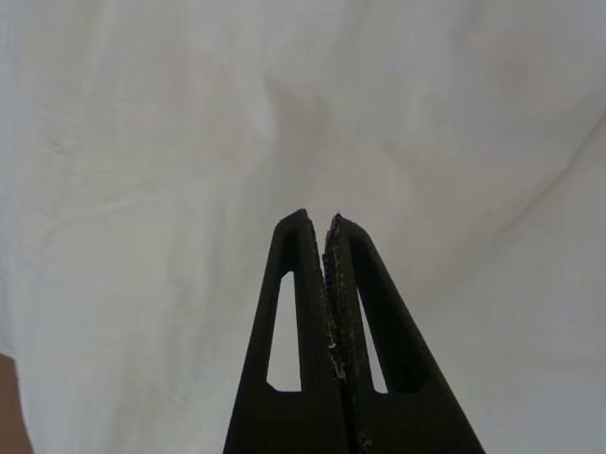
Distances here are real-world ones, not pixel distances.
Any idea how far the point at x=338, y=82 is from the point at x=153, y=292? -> 11.5 centimeters
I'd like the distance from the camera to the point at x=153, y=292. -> 22.2 centimeters
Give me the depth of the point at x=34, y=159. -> 25.8 centimeters
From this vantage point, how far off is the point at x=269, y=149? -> 21.4 centimeters
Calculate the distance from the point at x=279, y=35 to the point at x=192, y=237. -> 8.9 centimeters
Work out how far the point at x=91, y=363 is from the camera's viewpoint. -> 23.0 centimeters
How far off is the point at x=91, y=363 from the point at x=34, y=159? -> 10.6 centimeters
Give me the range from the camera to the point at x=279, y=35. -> 21.3 centimeters
